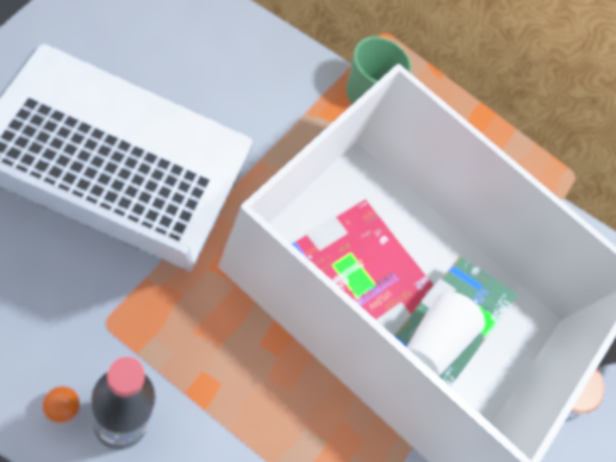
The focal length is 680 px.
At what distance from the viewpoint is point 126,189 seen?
33.99 inches

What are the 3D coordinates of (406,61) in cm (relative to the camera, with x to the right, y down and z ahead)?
(14.3, -24.7, 100.2)

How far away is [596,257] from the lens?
0.851m

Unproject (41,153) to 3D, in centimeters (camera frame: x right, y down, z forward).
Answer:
(-34.1, -9.9, 85.4)

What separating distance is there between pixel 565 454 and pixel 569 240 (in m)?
0.279

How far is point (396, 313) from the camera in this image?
891 mm

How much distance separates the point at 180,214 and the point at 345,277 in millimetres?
230

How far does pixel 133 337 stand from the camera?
2.616ft

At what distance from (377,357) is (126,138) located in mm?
441

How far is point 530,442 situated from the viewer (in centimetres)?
72.3

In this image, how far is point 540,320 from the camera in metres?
0.958

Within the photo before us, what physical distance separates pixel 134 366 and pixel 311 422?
1.038ft

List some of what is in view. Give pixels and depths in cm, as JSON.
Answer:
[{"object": "cup", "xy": [374, 63], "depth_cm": 103.9}, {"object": "ball", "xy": [61, 405], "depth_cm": 70.8}, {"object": "laptop", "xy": [100, 155], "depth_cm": 87.5}, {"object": "bottle", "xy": [123, 405], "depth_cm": 59.0}]

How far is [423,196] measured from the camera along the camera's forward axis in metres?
0.987

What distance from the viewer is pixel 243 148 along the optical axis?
3.078 ft
